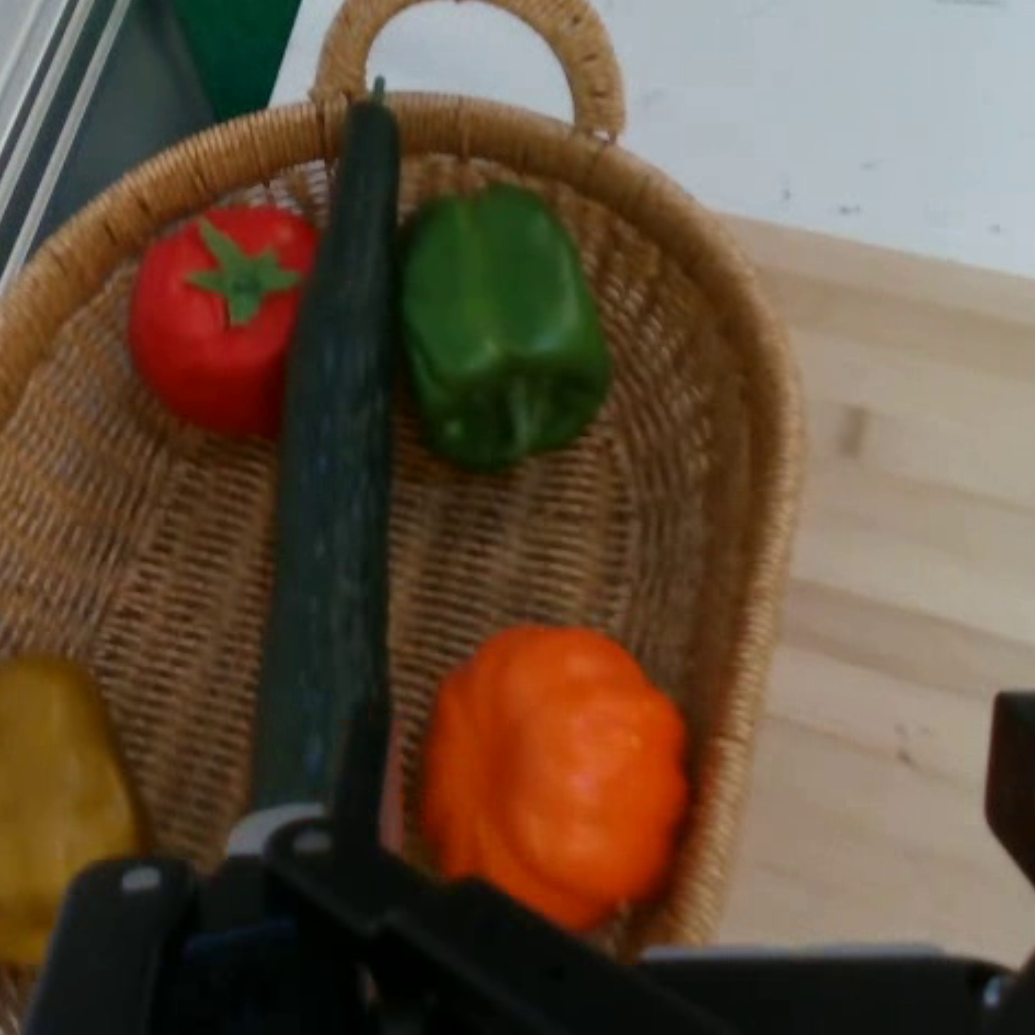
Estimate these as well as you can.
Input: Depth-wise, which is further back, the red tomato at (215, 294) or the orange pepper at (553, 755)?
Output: The red tomato.
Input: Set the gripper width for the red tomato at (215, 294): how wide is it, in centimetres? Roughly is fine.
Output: 5 centimetres.
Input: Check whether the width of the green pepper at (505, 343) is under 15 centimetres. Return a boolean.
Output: True
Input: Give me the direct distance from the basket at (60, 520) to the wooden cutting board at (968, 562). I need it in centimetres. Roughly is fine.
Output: 31 centimetres.
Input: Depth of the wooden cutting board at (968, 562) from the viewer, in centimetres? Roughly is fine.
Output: 44 centimetres.
